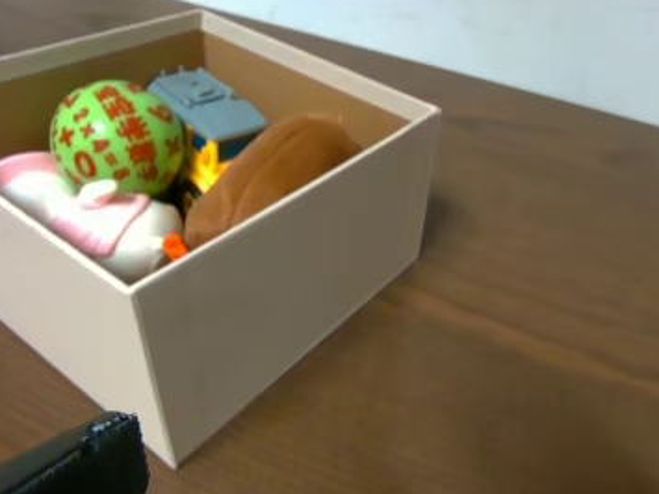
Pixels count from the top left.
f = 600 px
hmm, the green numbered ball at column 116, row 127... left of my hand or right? left
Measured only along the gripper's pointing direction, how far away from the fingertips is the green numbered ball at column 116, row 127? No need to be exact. around 0.22 meters
